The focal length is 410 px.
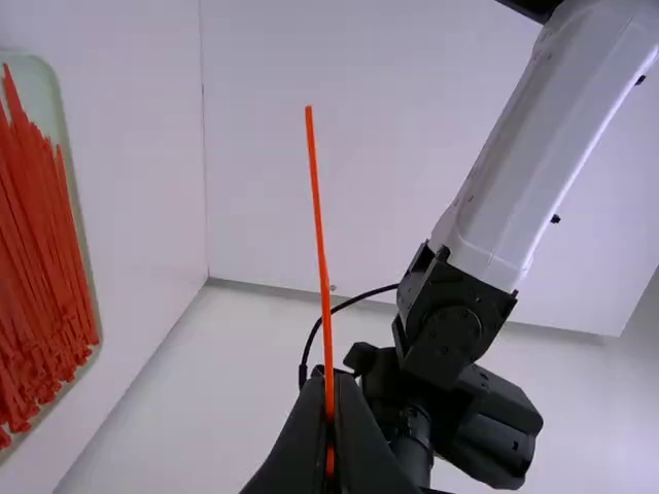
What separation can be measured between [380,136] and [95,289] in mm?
553

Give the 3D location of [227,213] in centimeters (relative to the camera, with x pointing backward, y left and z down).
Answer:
(-89.1, 22.9, -8.4)

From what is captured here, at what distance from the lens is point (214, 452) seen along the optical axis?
0.616m

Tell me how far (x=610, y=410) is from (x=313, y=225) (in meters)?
0.701

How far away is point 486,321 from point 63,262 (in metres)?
0.446

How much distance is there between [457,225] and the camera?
0.257 m

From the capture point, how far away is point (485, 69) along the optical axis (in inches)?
27.94

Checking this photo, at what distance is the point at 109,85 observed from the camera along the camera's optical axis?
494mm

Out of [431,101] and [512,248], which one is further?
[431,101]

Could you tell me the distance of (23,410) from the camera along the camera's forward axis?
0.419 metres

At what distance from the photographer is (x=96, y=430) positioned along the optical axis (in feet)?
1.923

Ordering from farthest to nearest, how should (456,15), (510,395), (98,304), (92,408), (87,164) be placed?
(456,15), (92,408), (98,304), (87,164), (510,395)

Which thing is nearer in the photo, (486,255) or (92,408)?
(486,255)

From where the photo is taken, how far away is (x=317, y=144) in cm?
80.3

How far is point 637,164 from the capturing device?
0.757 m

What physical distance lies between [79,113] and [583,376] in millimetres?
1014

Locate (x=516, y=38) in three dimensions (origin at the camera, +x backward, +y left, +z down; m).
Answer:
(-0.683, -0.317, -0.364)
